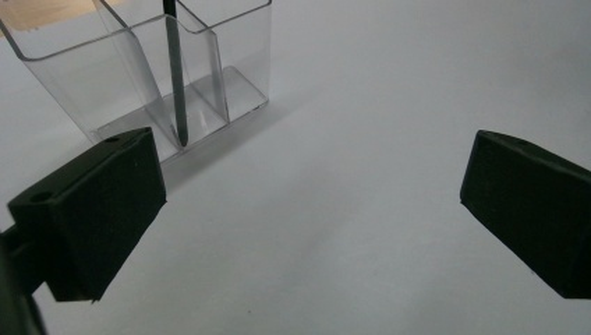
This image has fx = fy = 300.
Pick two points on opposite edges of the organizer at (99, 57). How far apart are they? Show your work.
True size: about 13.7 cm
Edge pixels: (41, 80), (268, 80)
Size in the image = 268 - 41 = 227 px
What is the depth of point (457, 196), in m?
0.219
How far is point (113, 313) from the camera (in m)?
0.163
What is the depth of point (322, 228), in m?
0.199
